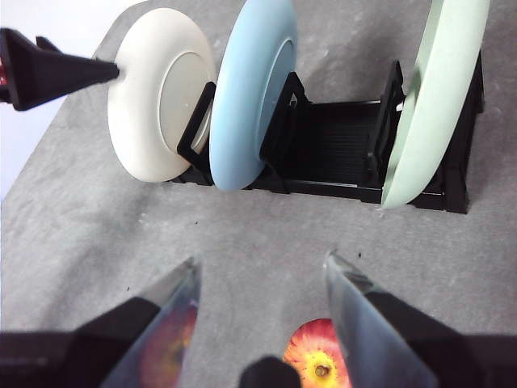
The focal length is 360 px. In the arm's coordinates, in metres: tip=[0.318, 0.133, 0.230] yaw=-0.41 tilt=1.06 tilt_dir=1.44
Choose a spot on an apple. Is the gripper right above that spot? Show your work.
Apple: at (319, 364)
Spot straight below the gripper: (383, 369)
Offset right in the image ≈ -0.036 m
Offset up in the image ≈ -0.003 m
Image right, in the arm's axes = (cos(yaw), sin(yaw)) = (cos(-0.41), sin(-0.41)) = (0.917, -0.399)
Image up, in the arm's axes = (-sin(yaw), cos(yaw)) = (0.399, 0.917)
Move = offset right × image right + offset up × image up = -0.036 × (0.917, -0.399) + (-0.003) × (0.399, 0.917) = (-0.034, 0.012) m
Target = tip + move = (0.318, 0.133) + (-0.034, 0.012) = (0.284, 0.145) m
Distance to move = √((-0.034)² + 0.012²) = 0.036 m
Lined up (within 0.02 m)? 0.036 ≥ 0.02, so no
